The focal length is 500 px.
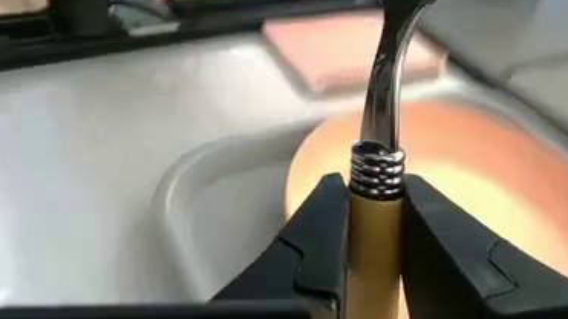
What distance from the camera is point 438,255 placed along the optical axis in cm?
7.6

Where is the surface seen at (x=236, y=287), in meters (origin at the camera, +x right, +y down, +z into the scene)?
(-0.006, 0.016, 0.065)

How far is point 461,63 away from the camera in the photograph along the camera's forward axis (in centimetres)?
52.5

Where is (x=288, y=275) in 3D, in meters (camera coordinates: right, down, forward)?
(0.001, 0.015, 0.067)

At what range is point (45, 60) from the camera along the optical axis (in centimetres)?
43.4

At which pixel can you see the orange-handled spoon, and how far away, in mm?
(375, 227), 94 mm

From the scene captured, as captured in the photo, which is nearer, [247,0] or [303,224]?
[303,224]

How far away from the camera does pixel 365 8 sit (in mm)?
574

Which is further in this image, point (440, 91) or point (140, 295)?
point (440, 91)

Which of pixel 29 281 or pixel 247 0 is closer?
pixel 29 281

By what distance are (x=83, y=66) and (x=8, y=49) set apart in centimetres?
5.6

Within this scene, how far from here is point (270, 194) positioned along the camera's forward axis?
1.195 ft

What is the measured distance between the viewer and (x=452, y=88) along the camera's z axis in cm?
48.7

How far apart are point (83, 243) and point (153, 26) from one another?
0.228m

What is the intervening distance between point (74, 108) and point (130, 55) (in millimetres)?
81

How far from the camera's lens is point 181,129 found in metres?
0.403

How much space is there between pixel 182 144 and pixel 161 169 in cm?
2.9

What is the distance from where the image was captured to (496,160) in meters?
0.395
